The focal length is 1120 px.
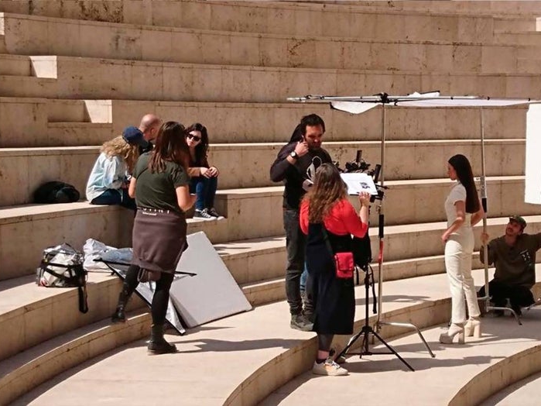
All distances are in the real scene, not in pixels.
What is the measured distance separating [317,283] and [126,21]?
6.51 m

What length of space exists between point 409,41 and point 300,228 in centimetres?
771

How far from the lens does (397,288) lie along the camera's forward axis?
12.2 metres

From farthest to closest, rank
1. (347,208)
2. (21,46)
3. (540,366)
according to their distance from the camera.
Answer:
1. (21,46)
2. (540,366)
3. (347,208)

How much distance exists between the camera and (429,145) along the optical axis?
1507cm

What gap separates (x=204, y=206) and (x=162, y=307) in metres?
3.36

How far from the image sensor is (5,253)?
9.40m

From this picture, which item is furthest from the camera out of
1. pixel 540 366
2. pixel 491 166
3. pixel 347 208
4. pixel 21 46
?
pixel 491 166

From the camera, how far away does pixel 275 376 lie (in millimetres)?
8672

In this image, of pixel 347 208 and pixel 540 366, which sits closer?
pixel 347 208

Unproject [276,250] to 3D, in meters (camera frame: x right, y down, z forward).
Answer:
(0.06, 0.50, 11.73)

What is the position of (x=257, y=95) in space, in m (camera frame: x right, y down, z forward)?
(-0.17, -1.40, 14.62)

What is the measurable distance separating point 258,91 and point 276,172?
17.1 ft

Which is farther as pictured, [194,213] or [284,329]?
[194,213]

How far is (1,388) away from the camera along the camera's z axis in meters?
7.14

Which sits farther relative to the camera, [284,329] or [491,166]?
[491,166]

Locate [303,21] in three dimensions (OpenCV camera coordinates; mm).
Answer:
(489, -2668, 16423)

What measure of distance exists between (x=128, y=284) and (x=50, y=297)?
648 millimetres

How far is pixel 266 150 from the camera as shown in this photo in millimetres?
13523

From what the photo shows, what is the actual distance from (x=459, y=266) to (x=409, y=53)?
694cm

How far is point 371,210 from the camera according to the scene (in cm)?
1394

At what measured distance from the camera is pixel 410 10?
58.8 feet

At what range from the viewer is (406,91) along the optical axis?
16019 millimetres
